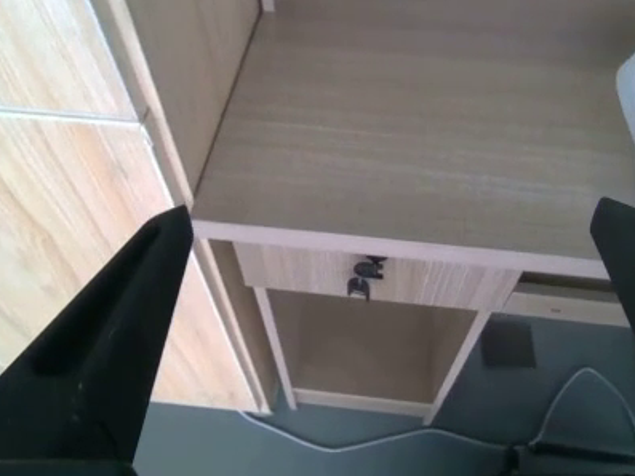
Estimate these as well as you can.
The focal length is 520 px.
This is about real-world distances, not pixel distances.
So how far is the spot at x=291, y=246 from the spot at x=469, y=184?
0.182 meters.
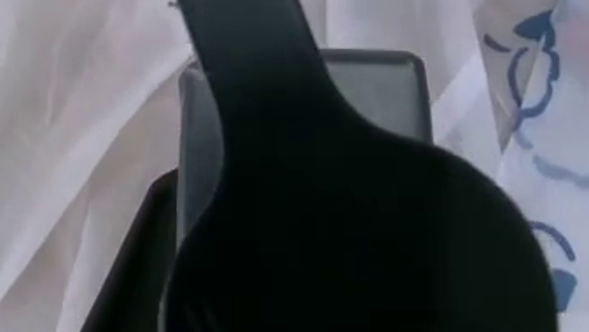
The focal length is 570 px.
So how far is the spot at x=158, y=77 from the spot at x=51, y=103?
0.036 meters.
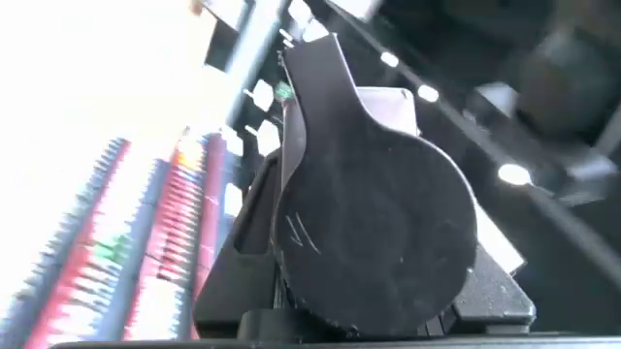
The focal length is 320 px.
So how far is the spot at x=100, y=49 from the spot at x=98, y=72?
0.061 meters.
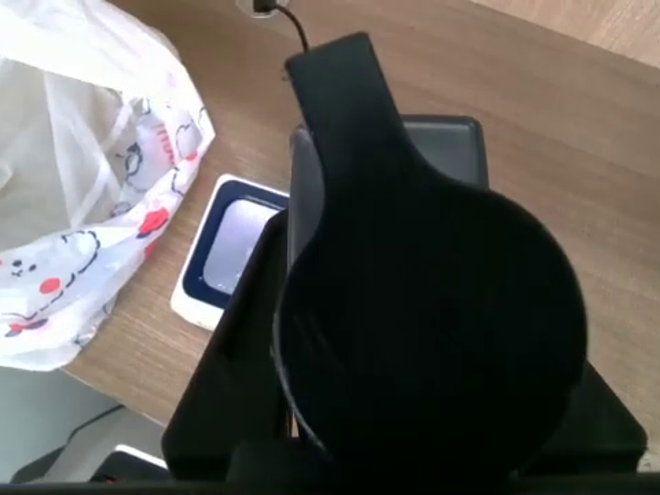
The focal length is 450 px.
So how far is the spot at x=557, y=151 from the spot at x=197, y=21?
0.373 meters.
